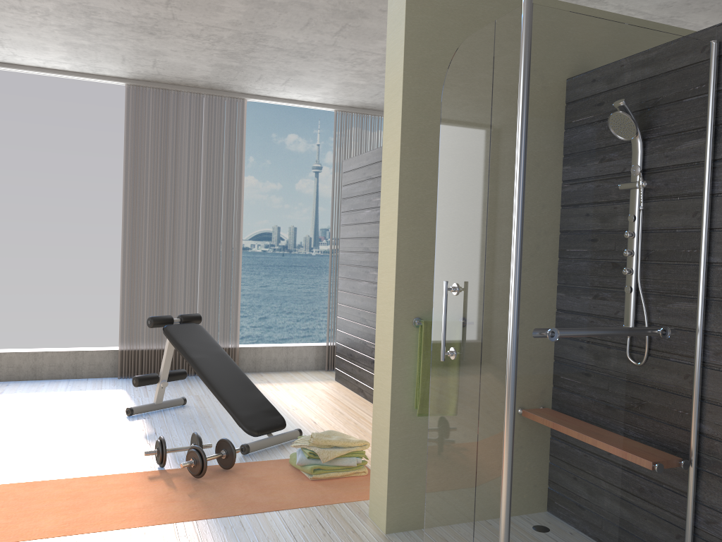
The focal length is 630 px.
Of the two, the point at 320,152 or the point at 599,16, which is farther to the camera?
the point at 320,152

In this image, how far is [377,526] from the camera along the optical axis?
2.88 metres

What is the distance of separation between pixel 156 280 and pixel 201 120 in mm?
1593

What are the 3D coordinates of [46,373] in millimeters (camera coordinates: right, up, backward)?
(-2849, -930, -5671)

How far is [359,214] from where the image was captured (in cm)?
562

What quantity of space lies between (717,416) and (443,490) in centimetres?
103

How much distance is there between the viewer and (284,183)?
119ft

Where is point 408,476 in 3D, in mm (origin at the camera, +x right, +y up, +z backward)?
(216, -932, -2835)

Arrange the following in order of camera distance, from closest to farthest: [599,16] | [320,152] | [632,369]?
[632,369], [599,16], [320,152]

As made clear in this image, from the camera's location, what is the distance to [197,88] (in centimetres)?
594

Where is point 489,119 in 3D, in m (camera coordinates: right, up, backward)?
(0.44, 0.52, -2.15)

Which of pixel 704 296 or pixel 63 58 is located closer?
pixel 704 296

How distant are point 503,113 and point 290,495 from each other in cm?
218

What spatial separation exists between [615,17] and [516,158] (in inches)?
66.4

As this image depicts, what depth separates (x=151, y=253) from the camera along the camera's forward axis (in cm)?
591

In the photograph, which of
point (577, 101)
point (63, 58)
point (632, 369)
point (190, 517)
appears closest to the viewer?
point (577, 101)

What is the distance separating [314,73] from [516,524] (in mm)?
4231

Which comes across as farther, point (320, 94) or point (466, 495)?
point (320, 94)

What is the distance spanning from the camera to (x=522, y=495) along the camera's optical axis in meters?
2.04

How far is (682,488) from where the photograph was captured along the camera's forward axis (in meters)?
2.30

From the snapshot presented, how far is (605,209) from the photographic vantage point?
6.94ft

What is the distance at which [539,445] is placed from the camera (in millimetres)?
2055

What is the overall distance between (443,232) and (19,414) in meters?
3.68
